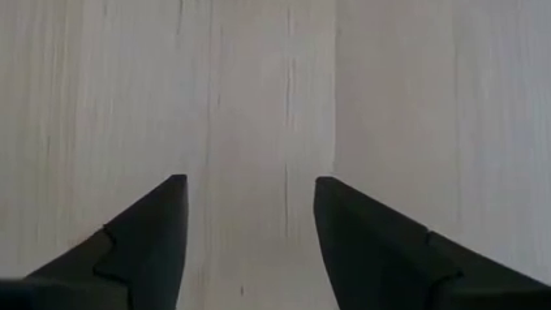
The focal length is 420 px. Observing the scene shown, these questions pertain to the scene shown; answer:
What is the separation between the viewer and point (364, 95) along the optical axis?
0.16 meters

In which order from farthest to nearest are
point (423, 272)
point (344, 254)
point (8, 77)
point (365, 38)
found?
1. point (365, 38)
2. point (8, 77)
3. point (344, 254)
4. point (423, 272)

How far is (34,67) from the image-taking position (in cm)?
13.9

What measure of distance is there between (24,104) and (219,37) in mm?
74

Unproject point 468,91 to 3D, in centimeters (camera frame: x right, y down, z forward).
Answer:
(7.2, -2.4, 16.9)

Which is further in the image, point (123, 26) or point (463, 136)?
point (463, 136)

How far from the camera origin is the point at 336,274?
9.8 cm

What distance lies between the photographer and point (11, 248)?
13.6 centimetres

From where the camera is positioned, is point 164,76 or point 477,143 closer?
point 164,76

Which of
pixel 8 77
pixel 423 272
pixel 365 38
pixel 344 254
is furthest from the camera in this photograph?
pixel 365 38

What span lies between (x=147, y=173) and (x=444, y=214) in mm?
109

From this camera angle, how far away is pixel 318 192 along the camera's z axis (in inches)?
4.27

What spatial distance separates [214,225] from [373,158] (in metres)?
0.06

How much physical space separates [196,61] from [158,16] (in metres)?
0.02

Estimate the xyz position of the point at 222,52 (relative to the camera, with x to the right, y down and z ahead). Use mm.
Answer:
(-20, -37, 151)

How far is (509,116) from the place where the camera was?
172 millimetres

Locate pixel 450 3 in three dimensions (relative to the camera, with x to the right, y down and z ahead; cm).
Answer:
(6.6, -5.9, 16.9)

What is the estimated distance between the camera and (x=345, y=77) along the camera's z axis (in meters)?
0.16

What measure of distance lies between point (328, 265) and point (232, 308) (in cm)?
6.2

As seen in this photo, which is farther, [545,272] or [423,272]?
[545,272]

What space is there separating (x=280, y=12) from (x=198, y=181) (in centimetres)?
6.9

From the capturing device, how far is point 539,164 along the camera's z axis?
173 mm

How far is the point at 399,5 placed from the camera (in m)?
0.17
